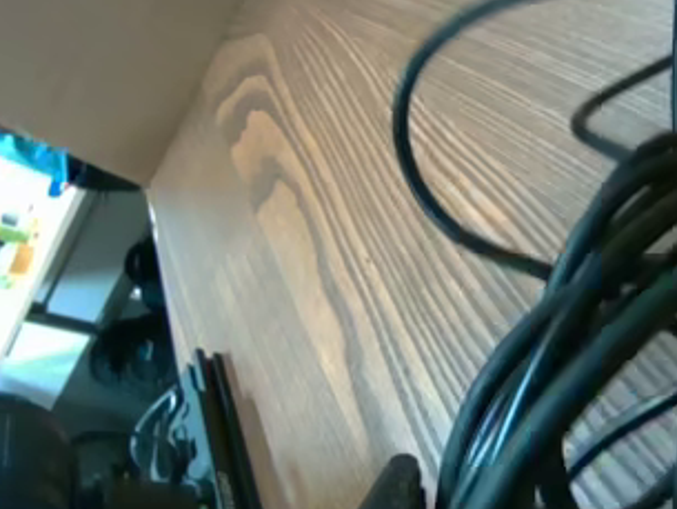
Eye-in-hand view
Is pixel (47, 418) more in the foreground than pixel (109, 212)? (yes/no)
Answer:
Yes
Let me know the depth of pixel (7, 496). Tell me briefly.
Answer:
About 32.7 centimeters from the camera.
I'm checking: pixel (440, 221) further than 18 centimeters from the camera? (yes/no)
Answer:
Yes
